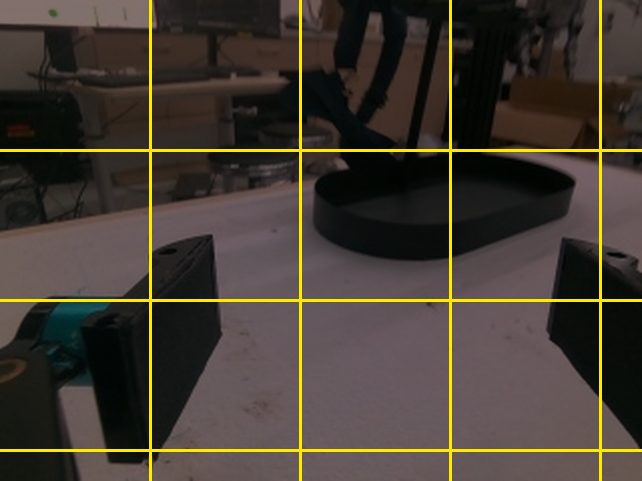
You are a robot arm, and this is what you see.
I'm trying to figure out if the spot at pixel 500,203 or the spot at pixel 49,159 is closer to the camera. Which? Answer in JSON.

{"answer": "spot at pixel 500,203"}

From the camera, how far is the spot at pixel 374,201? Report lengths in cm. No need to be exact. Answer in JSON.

{"answer_cm": 45}

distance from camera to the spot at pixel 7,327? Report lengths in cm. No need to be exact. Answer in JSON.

{"answer_cm": 24}

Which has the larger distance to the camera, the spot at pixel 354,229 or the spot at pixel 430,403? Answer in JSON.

{"answer": "spot at pixel 354,229"}

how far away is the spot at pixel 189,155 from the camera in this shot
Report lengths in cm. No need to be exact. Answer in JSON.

{"answer_cm": 196}

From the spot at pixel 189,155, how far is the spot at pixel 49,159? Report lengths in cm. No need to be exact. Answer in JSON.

{"answer_cm": 101}

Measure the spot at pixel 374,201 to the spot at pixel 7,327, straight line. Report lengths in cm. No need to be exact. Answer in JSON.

{"answer_cm": 32}

